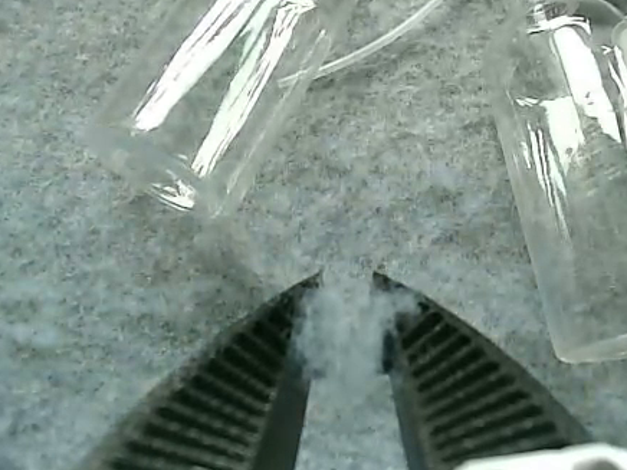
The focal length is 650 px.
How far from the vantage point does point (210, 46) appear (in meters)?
0.161

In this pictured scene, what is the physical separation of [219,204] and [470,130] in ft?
0.257

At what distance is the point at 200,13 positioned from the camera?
164 mm

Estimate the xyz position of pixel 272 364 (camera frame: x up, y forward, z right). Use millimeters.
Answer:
(-22, 112, -7)

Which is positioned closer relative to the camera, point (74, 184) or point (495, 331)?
point (495, 331)

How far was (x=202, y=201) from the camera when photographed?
172 millimetres

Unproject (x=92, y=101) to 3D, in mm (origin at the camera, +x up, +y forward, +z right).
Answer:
(40, 200, -66)

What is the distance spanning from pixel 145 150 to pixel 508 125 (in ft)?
0.324

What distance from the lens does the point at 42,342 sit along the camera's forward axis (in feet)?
0.568

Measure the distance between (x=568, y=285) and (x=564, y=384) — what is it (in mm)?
26

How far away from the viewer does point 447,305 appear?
17.2cm

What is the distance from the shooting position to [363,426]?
16.2cm

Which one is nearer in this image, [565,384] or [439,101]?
[565,384]

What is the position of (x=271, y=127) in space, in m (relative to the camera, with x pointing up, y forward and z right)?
(0.030, 0.181, -0.012)

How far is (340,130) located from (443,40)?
4.7 centimetres

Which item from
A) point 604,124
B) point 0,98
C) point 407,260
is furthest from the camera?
point 0,98

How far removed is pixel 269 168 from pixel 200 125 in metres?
0.035

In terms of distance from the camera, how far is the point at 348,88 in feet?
0.650

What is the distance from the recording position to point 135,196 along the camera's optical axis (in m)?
0.188

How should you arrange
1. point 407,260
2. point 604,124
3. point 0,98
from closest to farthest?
point 604,124, point 407,260, point 0,98

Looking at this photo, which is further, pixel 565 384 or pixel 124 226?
pixel 124 226

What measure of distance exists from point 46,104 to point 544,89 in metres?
0.144

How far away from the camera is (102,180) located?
0.190 meters
